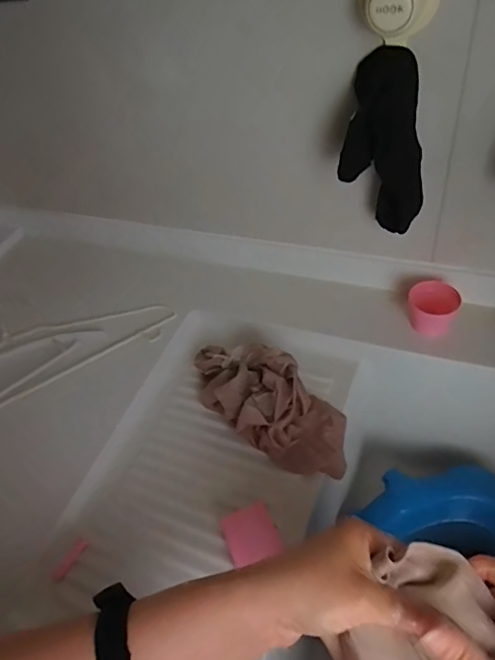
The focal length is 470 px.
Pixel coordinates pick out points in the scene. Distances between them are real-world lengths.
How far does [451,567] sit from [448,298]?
349mm

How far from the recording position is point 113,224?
31.31 inches

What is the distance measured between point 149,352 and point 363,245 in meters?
0.319

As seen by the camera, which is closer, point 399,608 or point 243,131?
point 399,608

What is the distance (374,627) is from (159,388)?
39.8 cm

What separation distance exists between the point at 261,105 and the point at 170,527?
848 mm

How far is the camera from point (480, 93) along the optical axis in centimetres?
44.2

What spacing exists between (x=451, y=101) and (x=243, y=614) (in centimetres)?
46.6

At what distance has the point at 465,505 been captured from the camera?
0.579 m

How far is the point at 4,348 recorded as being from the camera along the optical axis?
2.235ft

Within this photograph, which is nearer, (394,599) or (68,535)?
(394,599)

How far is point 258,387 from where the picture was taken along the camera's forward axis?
21.79 inches

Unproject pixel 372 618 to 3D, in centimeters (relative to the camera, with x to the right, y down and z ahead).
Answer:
(7.8, 18.0, 29.8)

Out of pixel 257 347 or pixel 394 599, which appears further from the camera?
pixel 257 347

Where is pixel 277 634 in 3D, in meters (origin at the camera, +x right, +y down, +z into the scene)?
(0.019, 0.194, 0.304)

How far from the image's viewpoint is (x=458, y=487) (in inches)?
23.20

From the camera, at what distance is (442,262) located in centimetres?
59.5

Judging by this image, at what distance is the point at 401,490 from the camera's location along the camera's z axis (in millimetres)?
592

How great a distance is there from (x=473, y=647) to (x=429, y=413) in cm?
38.9

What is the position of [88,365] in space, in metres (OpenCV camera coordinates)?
(-0.217, 0.048, 0.649)

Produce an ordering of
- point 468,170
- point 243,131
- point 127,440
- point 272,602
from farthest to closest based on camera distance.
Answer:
point 243,131 > point 127,440 > point 468,170 > point 272,602

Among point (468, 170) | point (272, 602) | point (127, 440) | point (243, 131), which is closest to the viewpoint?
point (272, 602)

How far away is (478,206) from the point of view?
522mm
